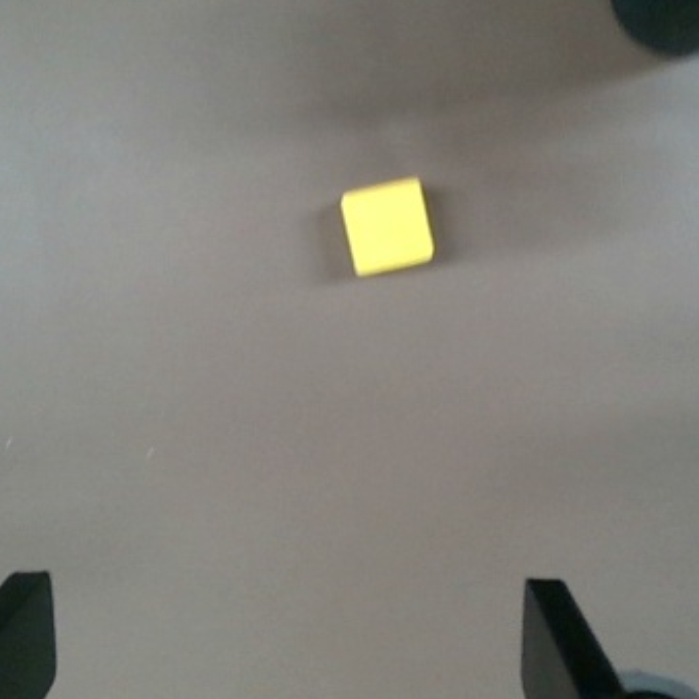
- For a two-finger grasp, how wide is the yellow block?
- 5.0 cm
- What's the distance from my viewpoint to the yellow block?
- 49.9 cm
